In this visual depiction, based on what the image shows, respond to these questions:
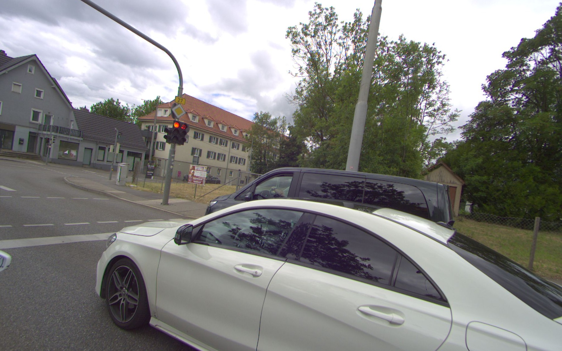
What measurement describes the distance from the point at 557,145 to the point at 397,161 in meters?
15.4

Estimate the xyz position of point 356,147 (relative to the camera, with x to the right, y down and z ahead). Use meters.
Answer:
(2.45, -1.12, 9.47)

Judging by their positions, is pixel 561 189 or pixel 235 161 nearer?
pixel 561 189

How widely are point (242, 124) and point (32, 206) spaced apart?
6155 centimetres

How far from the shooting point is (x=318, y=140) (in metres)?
28.8

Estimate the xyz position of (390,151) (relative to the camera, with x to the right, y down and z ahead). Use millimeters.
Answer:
(4501, -1293, 11978)

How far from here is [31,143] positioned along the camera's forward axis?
3617 centimetres

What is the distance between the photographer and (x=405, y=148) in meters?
12.0

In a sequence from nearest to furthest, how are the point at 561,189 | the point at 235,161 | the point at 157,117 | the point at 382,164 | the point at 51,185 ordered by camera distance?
the point at 382,164 → the point at 51,185 → the point at 561,189 → the point at 157,117 → the point at 235,161

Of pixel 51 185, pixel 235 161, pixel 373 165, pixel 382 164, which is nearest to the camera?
pixel 373 165

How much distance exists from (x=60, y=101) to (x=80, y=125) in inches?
155

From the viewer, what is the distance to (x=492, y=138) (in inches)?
838

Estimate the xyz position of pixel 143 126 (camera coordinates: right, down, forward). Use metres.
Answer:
(-25.21, -9.90, 52.57)

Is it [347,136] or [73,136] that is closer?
[347,136]

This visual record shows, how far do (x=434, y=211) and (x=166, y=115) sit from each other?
53.8 meters

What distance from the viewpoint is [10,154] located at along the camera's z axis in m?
32.8

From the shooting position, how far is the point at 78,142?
36.2 m

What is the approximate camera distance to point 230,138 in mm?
59293

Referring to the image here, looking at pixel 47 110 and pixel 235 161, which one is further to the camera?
pixel 235 161

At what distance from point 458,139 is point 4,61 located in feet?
167

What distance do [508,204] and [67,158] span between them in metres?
45.0

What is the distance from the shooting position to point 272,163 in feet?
145

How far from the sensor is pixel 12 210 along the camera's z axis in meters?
7.02
